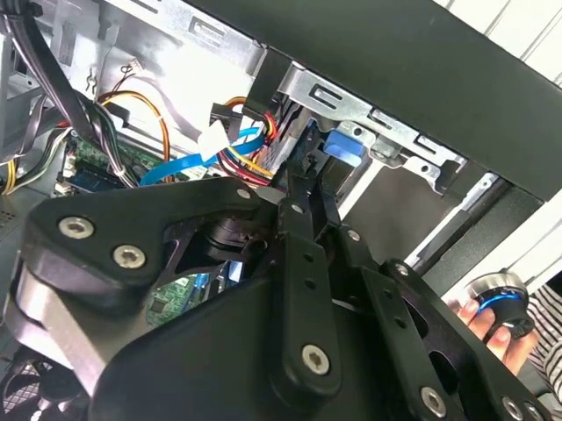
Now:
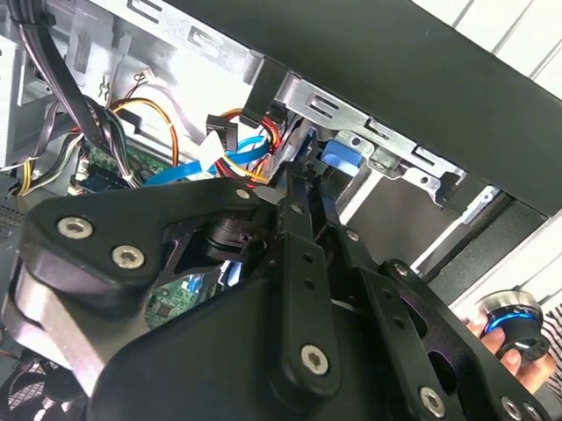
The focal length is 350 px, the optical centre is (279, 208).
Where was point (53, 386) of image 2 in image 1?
[48, 387]
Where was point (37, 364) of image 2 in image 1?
[30, 365]
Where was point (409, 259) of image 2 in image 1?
[410, 246]
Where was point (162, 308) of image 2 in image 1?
[155, 303]
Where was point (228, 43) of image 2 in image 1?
[231, 34]
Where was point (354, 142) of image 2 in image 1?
[356, 132]
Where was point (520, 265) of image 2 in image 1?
[507, 248]
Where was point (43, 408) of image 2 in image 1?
[39, 409]
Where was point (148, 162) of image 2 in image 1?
[139, 157]
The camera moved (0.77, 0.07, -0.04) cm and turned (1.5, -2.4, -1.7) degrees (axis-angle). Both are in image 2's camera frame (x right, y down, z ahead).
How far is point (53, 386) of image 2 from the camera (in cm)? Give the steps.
Match in image 1: (48, 387)
Lens distortion: small
Corrected for the turn = (48, 387) rotated by (-1.5, 2.4, 1.7) degrees = (60, 387)
Shift in x = 60 - 53 = 7 px, too small to triangulate
Depth ≈ 33.6 cm
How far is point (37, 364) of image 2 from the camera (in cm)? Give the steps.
Match in image 1: (30, 365)
Lens distortion: small
Corrected for the turn = (30, 365) rotated by (-1.5, 2.4, 1.7) degrees = (44, 364)
Shift in x = 44 - 37 = 7 px, too small to triangulate
Depth ≈ 34.8 cm
